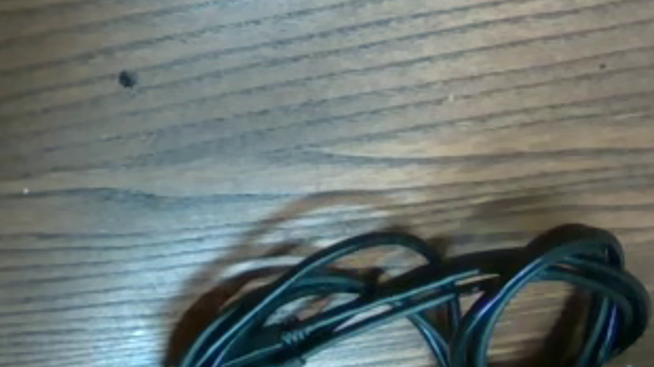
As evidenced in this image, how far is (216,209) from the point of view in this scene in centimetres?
22.0

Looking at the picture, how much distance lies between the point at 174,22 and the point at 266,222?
2.81 inches

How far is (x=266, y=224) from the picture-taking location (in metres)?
0.226

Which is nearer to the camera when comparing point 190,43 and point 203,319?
point 190,43

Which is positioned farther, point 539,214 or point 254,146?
point 539,214

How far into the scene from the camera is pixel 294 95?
211 millimetres

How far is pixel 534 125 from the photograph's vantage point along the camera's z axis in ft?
0.773

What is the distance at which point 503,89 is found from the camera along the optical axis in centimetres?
22.8

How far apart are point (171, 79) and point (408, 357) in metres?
0.138

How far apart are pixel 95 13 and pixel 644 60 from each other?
0.586 ft

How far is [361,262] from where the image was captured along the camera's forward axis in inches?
9.47

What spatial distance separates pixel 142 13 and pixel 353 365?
14.8cm

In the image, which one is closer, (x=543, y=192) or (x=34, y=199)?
(x=34, y=199)

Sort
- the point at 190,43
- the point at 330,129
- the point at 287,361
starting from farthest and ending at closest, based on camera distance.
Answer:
the point at 287,361 → the point at 330,129 → the point at 190,43

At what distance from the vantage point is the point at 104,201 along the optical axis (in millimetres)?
210

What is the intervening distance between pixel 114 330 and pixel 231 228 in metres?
0.053

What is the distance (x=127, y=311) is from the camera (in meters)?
0.227

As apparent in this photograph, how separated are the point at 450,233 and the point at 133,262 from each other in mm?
109

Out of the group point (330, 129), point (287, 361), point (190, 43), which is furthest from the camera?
point (287, 361)

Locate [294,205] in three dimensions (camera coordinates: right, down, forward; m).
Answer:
(-0.011, 0.007, 0.226)

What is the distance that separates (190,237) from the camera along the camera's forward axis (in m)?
0.222

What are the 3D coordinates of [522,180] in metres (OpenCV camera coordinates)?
(0.068, -0.001, 0.243)

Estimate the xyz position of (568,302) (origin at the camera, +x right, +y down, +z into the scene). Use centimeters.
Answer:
(9.3, 4.6, 27.0)
